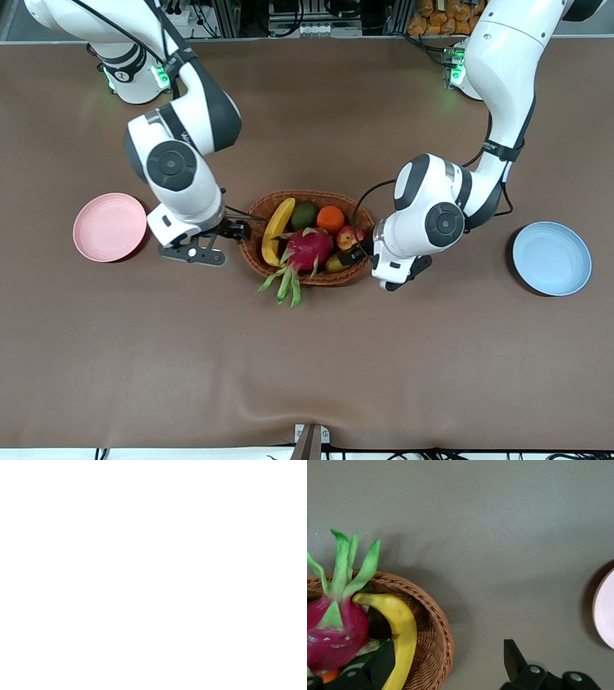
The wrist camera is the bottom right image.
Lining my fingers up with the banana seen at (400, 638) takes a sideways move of 83 mm to the left.
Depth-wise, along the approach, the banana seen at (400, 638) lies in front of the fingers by 119 mm.
